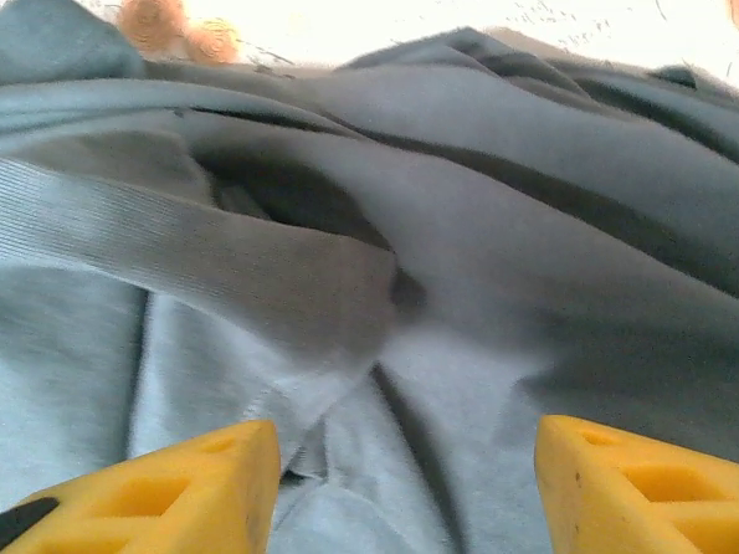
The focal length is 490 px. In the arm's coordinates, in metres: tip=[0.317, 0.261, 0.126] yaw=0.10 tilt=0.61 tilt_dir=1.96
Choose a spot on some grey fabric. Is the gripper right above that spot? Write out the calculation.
Grey fabric: at (401, 255)
Spot straight below the gripper: (445, 393)
Offset right in the picture ≈ -0.011 m
Offset up in the picture ≈ 0.043 m
Picture right, in the arm's axes = (cos(yaw), sin(yaw)) = (cos(0.10), sin(0.10)) = (0.995, 0.100)
Picture up, in the arm's axes = (-sin(yaw), cos(yaw)) = (-0.100, 0.995)
Move = offset right · picture right + offset up · picture up = -0.011 · (0.995, 0.100) + 0.043 · (-0.100, 0.995) = (-0.015, 0.042) m
Goal = tip + move = (0.317, 0.261) + (-0.015, 0.042) = (0.302, 0.303) m
Distance to move = √((-0.015)² + 0.042²) = 0.045 m
Lined up (within 0.02 m)? 0.045 ≥ 0.02, so no
